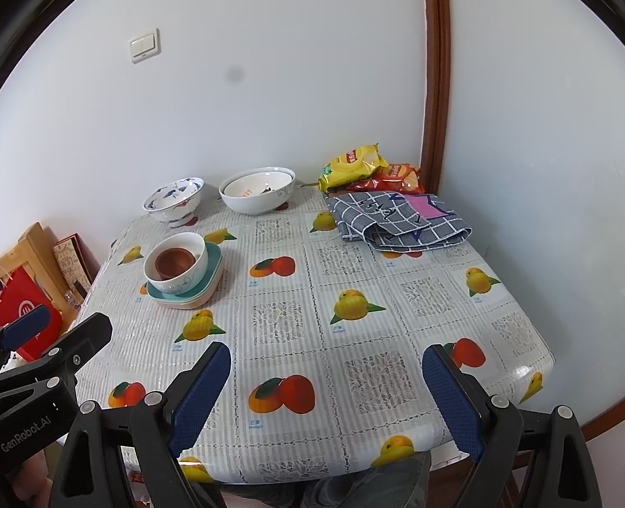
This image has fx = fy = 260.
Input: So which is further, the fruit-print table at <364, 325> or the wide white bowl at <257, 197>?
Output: wide white bowl
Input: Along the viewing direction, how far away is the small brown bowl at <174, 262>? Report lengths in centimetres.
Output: 40.5
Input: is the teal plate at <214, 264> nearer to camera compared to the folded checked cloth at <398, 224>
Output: yes
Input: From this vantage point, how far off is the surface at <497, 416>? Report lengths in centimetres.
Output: 5.5
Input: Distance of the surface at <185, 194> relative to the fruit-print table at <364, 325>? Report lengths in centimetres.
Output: 61.7
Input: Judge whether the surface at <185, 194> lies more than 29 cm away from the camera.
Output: yes
